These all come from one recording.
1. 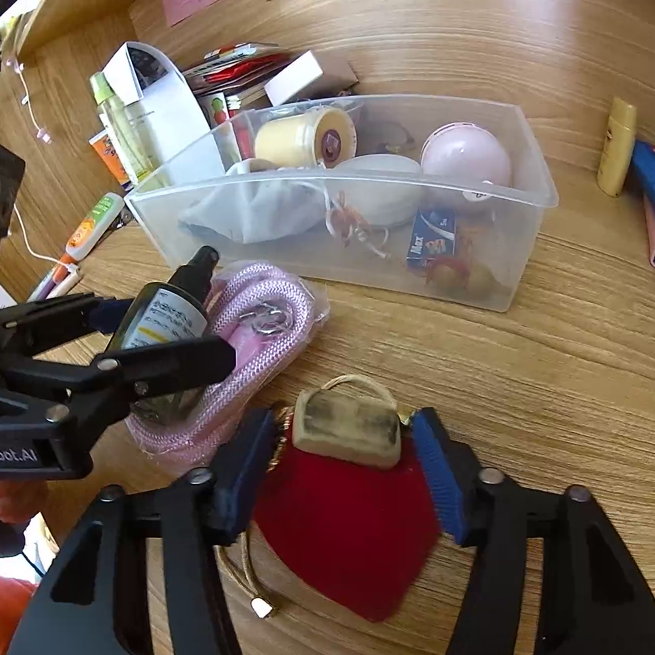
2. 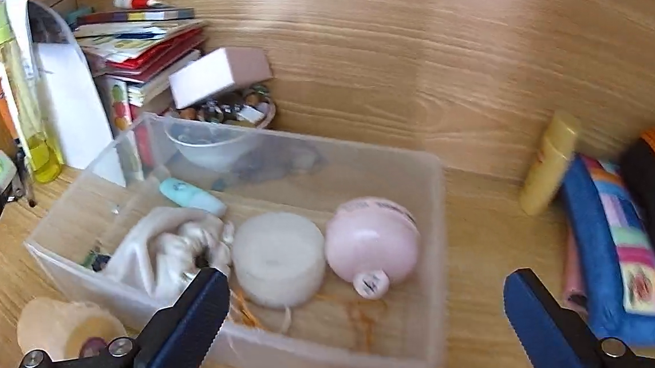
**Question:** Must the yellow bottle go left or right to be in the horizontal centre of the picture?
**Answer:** Left.

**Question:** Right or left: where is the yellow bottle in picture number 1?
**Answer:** Left.

